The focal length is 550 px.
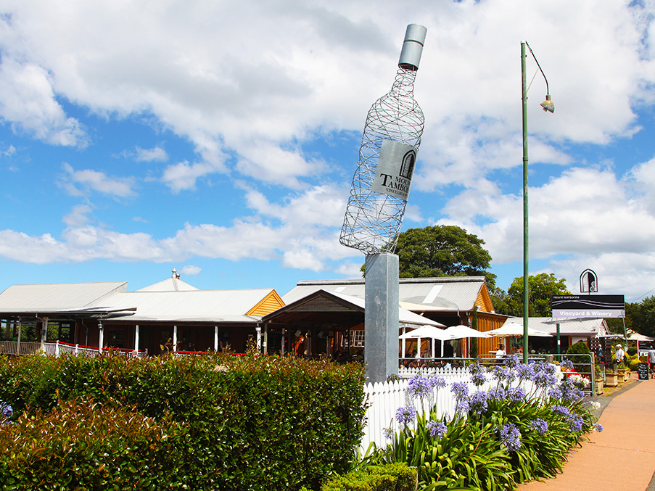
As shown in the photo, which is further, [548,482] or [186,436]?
[548,482]

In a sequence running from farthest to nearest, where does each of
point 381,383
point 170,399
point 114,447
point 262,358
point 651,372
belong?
1. point 651,372
2. point 381,383
3. point 262,358
4. point 170,399
5. point 114,447

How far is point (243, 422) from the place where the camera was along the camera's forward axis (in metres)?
4.61

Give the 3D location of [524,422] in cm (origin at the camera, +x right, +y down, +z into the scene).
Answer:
(291, 263, 832)

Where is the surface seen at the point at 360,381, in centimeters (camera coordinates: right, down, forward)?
(36, 150, 610)

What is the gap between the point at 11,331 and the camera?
118 feet

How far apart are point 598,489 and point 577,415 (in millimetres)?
2192

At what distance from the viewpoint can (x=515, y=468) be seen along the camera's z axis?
25.5ft

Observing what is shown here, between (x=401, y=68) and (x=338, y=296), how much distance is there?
36.3ft

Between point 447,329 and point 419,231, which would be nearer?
point 447,329

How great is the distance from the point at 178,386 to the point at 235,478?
888 mm

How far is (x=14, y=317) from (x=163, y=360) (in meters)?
31.3

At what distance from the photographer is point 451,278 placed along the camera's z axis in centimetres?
3379

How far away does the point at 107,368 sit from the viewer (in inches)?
210

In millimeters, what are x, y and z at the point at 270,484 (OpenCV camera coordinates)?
(-502, 2090, 4786)

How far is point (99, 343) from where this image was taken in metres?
29.8

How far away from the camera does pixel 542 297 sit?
58891 millimetres

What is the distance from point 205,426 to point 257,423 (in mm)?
534

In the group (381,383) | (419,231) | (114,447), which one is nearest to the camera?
(114,447)

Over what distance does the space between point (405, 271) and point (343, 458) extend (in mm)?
47003

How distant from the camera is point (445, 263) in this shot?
5286cm

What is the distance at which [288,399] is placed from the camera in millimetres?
5031
